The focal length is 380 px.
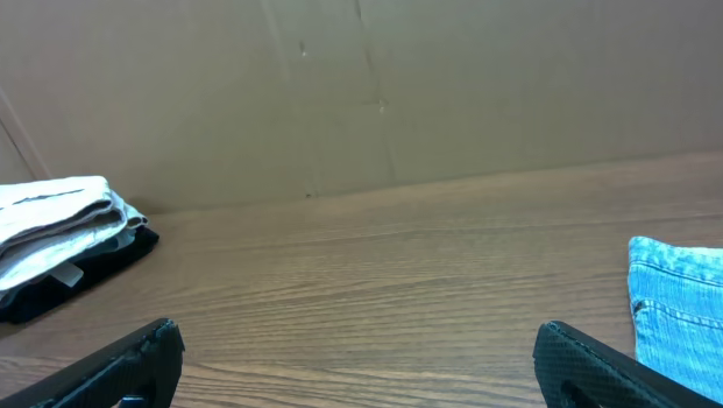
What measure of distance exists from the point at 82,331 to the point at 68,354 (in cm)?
4.1

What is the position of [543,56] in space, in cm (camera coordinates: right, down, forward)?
(24.9, -20.2, 51.6)

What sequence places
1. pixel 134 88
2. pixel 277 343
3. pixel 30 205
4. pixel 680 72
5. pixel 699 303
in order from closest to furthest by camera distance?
pixel 699 303
pixel 277 343
pixel 680 72
pixel 30 205
pixel 134 88

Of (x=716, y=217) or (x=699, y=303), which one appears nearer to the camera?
(x=699, y=303)

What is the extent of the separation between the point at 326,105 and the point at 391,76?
0.385ft

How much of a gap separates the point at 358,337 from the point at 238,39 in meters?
0.50

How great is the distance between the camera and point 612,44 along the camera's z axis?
49.1 cm

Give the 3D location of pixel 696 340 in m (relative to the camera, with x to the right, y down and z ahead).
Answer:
(0.235, 0.096, 0.266)

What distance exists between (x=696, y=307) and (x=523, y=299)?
0.406 ft

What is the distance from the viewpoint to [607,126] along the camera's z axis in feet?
1.76

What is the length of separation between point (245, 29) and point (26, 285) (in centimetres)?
48.7

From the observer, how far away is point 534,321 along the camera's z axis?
0.33 m

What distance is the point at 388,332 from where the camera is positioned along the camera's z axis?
355mm

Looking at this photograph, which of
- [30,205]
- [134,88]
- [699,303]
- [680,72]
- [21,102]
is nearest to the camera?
[699,303]

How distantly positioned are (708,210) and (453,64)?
0.35 meters

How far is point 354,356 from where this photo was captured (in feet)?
1.11

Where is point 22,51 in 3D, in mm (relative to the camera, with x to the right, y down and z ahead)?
(-657, -295, 717)

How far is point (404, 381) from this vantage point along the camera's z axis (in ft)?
1.00

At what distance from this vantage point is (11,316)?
0.52m

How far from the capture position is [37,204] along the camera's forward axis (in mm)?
564

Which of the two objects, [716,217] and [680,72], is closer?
[716,217]

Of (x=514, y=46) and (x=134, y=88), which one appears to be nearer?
(x=514, y=46)

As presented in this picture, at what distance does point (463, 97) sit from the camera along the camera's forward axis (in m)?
0.56
